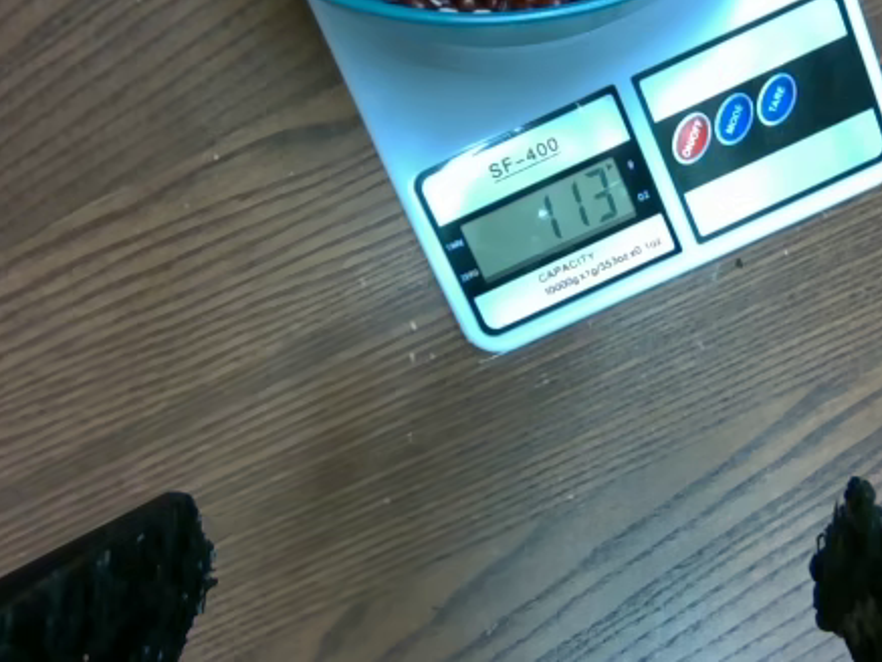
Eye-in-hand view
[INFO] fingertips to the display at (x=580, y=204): right by 1.7 cm, then up by 0.9 cm, then forward by 12.7 cm
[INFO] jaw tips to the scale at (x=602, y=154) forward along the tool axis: 13.1 cm
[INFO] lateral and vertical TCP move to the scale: right by 2.4 cm, then up by 2.3 cm
